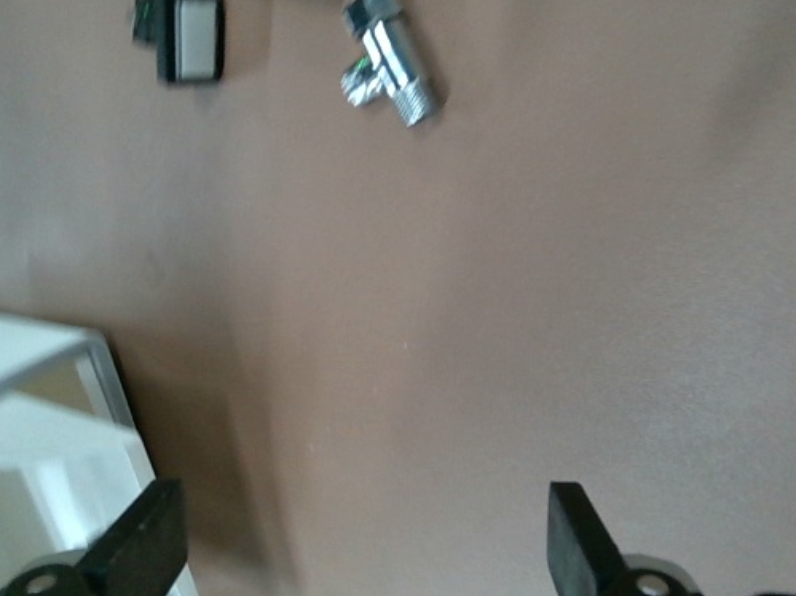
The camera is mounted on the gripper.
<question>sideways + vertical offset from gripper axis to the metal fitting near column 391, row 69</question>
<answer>right by 0.4 centimetres, up by 14.5 centimetres</answer>
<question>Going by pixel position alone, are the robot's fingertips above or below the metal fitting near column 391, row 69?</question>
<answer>below</answer>
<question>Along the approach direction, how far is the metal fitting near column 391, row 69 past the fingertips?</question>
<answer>roughly 11.7 centimetres</answer>
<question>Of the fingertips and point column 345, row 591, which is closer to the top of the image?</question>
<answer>the fingertips</answer>
